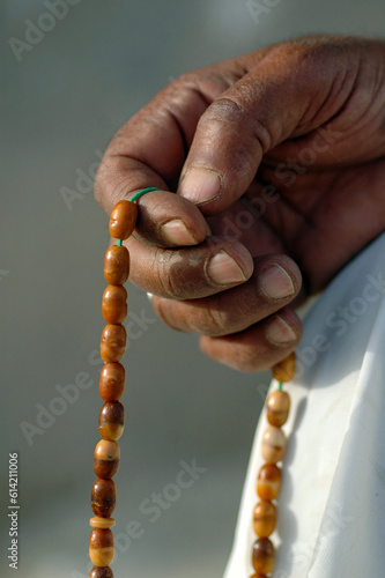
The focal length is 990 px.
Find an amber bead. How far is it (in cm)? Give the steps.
Pixel: (268, 481)
Edges: (266, 499), (272, 464)
Size in the image = sqrt((272 - 266)**2 + (499 - 464)**2) = 36 px
Physical size ~ 1.3 cm
Distance = focal length * physical size / size in the image = 990 * 1.3 / 36 = 35.8 cm
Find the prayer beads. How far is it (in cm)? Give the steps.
Pixel: (110, 391)
Edges: (100, 575), (124, 200)
Size in the image = sqrt((124 - 100)**2 + (575 - 200)**2) = 376 px
Physical size ~ 12.2 cm
Distance = focal length * physical size / size in the image = 990 * 12.2 / 376 = 32.1 cm
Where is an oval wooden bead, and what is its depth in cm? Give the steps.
Pixel: (115, 304)
Edges: (113, 324), (115, 286)
Size in the image = sqrt((115 - 113)**2 + (324 - 286)**2) = 38 px
Physical size ~ 1.2 cm
Distance = focal length * physical size / size in the image = 990 * 1.2 / 38 = 31.3 cm
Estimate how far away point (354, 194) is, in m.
0.396
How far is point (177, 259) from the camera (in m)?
0.315
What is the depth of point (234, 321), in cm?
34.7
